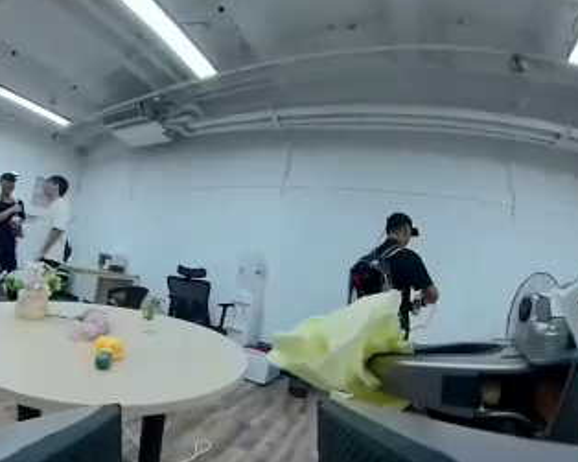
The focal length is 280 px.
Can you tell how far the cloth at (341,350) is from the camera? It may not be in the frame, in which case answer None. 0.5 ft
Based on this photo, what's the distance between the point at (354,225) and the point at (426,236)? 2.6 ft
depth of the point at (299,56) 8.6 ft
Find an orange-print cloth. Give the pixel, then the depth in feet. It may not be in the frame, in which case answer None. None
